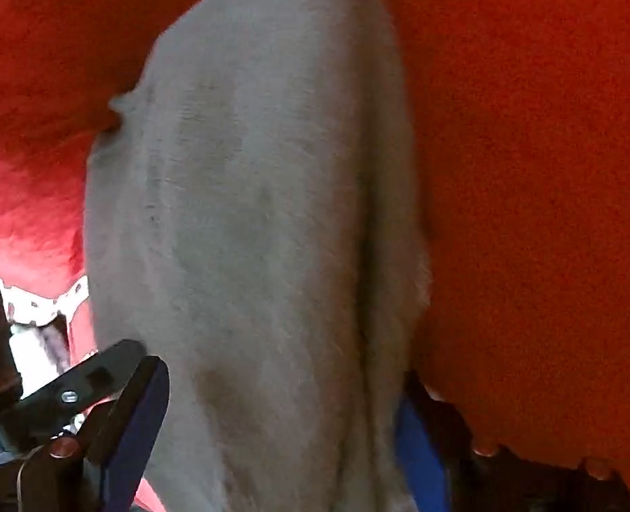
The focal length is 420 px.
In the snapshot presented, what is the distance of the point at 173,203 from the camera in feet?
0.445

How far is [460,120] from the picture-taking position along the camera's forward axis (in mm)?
103

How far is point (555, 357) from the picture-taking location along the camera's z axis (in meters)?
0.090

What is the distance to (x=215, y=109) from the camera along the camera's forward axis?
0.122 m

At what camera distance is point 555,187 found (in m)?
0.088

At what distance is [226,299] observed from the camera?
0.122m

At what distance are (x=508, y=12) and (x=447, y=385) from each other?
0.347 ft

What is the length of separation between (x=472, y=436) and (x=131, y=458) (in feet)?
0.257

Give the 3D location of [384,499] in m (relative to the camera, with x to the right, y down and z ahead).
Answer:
(0.023, 0.074, 0.112)

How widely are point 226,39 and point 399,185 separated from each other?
72 millimetres

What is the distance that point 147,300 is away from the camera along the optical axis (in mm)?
161

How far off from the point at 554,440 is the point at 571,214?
0.190 feet

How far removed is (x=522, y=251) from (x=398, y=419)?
0.054 metres

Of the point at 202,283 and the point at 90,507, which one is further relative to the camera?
the point at 202,283

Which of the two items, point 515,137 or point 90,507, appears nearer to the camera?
point 90,507

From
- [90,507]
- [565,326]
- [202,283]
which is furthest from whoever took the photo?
[202,283]

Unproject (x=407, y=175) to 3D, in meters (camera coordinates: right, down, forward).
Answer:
(0.025, -0.021, 0.107)

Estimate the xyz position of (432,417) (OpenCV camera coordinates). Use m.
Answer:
(0.028, 0.038, 0.092)

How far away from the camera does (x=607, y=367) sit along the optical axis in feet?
0.262

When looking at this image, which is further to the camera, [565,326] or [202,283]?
[202,283]

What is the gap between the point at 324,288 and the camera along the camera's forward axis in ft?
0.336

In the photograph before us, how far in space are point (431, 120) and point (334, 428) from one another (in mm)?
88

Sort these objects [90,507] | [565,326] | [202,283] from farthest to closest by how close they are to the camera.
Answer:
[202,283] → [565,326] → [90,507]
